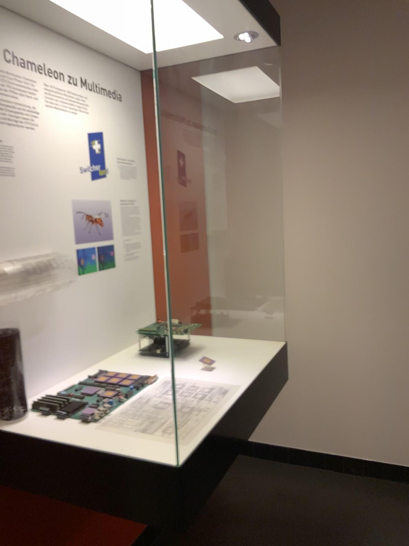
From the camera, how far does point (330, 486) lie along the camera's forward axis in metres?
2.30

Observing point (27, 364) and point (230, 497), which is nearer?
point (27, 364)

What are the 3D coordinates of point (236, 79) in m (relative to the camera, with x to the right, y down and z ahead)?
(0.13, -0.74, 1.81)

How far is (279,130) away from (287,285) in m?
0.81

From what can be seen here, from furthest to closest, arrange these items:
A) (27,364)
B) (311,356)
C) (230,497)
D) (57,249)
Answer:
(311,356) > (230,497) > (57,249) > (27,364)

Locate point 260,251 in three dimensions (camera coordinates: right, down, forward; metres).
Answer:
(0.30, -0.08, 2.48)

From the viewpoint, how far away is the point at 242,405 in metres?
1.28

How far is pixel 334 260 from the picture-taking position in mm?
2326

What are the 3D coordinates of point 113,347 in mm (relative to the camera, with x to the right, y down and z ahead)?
(-345, 306, 1738)

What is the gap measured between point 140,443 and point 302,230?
1605 mm

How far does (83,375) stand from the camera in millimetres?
1479

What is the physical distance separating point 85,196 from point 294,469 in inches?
71.3

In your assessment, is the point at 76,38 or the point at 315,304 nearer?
the point at 76,38

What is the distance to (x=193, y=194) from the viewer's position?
2.36 meters

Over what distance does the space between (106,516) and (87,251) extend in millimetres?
1130

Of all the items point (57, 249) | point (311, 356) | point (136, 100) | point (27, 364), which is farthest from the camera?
point (311, 356)

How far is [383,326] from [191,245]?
3.44 ft

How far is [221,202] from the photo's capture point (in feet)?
8.33

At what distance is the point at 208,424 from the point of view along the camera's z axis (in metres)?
1.13

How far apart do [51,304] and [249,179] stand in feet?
4.59

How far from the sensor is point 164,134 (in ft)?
6.99

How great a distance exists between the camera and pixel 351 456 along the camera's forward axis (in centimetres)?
241

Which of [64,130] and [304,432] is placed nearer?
[64,130]
